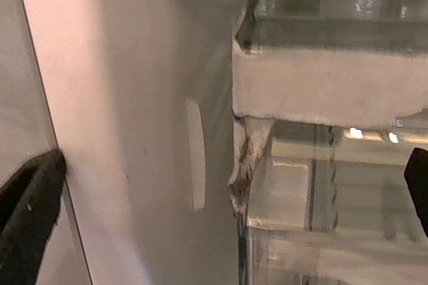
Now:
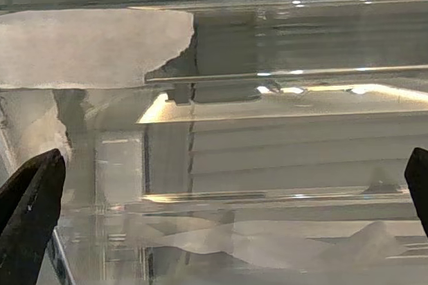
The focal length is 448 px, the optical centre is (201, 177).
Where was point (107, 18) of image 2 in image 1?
[377, 63]
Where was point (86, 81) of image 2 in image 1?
[336, 118]
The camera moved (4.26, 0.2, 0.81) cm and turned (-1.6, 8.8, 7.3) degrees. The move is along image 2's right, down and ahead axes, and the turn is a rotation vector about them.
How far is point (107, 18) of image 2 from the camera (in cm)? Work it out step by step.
Same point in image 1: (377, 63)
Lens distortion: small
With the camera's turn undone = (377, 63) rotated by (1.6, -8.8, -7.3) degrees = (287, 38)
Shift in x = 287 - 107 = 180 px
Pixels from centre = 287 - 201 = 86 px
Depth = (focal length * move right - pixels from centre * move ahead) / shift = (448 * 4.26 - 86 * 0.81) / 180 = (1908.48 - 69.66) / 180 = 1838.82 / 180 = 10.2 cm
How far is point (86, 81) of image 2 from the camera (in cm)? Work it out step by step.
Same point in image 1: (336, 118)
Lens distortion: small
With the camera's turn undone = (336, 118) rotated by (1.6, -8.8, -7.3) degrees = (255, 95)
Shift in x = 255 - 86 = 169 px
Pixels from centre = 255 - 201 = 54 px
Depth = (focal length * move right - pixels from centre * move ahead) / shift = (448 * 4.26 - 54 * 0.81) / 169 = (1908.48 - 43.74) / 169 = 1864.74 / 169 = 11.0 cm
